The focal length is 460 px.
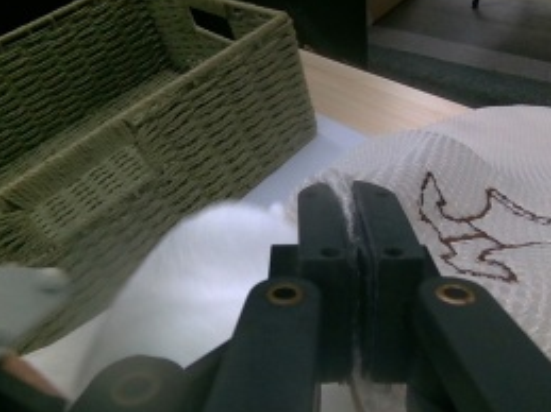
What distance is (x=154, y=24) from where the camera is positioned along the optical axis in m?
0.538

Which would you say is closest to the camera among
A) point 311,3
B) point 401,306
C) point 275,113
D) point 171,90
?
point 401,306

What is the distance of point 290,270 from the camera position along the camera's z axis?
8.8cm

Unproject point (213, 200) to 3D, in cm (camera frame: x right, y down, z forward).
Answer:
(-4.9, -0.5, 37.6)

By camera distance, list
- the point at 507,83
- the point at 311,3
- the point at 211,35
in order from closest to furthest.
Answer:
1. the point at 211,35
2. the point at 311,3
3. the point at 507,83

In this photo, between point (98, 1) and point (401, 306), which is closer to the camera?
point (401, 306)

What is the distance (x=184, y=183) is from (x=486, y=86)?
4.438ft

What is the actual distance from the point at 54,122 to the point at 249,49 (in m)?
0.283

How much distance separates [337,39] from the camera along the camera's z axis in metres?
1.267

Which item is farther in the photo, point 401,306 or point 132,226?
point 132,226

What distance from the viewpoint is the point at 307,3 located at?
1127 millimetres

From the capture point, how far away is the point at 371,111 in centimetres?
45.7

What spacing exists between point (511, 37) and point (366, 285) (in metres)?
1.791

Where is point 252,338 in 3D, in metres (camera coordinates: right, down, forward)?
(-0.003, 0.017, 0.062)

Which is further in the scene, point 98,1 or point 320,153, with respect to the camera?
point 98,1

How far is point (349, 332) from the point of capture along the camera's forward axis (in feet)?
0.272

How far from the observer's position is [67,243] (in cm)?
31.1

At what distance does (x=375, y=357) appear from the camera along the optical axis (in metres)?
0.081

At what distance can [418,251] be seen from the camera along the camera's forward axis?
0.079 meters

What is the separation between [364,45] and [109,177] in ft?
3.947

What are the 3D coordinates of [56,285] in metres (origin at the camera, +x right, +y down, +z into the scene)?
(-0.054, 0.020, 0.118)

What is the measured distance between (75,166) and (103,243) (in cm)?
6.1

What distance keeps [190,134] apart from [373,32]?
1.648 m
